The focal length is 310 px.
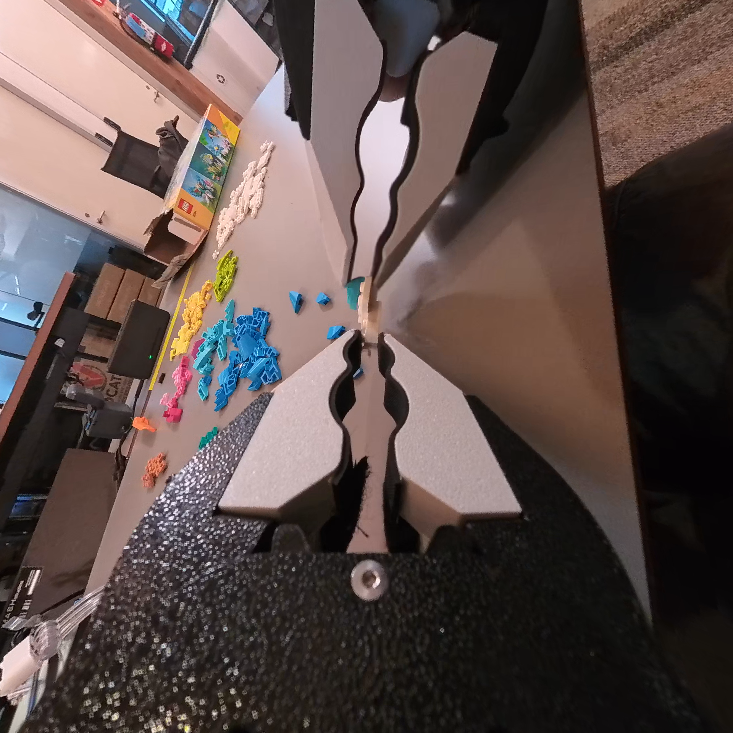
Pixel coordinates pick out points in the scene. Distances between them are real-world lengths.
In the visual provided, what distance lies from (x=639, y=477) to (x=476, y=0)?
162 millimetres

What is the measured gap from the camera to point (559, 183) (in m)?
0.13

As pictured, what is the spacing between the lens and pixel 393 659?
0.137 feet

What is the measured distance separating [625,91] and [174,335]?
1.25 m

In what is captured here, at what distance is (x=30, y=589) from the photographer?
1.502ft

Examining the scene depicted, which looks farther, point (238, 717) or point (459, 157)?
point (459, 157)

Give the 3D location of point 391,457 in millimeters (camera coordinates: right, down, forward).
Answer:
(6, 22, 75)

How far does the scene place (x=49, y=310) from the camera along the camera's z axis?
1.31 meters

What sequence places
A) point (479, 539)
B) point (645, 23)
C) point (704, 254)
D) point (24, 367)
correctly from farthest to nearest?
point (24, 367), point (645, 23), point (704, 254), point (479, 539)

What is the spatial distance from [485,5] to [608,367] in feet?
0.42

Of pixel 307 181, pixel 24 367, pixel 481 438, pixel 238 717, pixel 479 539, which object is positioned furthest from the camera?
pixel 24 367

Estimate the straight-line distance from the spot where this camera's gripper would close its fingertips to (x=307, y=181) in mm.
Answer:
241

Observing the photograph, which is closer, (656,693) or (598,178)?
(656,693)

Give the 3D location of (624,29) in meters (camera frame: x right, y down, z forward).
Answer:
(0.729, -0.951, 0.869)

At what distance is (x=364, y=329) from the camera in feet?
0.48

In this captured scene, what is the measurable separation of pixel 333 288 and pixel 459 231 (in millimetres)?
97

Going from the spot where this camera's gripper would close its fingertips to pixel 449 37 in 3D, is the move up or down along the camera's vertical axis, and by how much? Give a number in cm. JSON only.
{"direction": "up", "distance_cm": 10.8}

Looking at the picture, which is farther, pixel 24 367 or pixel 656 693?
pixel 24 367

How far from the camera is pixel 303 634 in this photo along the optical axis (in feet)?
0.14

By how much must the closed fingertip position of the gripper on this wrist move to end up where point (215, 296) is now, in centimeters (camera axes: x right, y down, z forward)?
(-20.0, -7.7, 25.7)

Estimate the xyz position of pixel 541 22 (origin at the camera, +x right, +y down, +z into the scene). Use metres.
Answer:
(0.061, -0.121, 0.108)

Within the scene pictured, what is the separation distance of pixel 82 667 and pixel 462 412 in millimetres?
87

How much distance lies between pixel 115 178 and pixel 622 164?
4.64 meters

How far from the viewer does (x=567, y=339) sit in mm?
108

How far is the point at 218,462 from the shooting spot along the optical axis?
2.89 inches

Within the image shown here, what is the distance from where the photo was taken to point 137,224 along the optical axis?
355.5cm

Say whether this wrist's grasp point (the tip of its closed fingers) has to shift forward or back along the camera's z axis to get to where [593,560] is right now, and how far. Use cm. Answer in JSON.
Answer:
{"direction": "back", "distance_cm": 9.6}
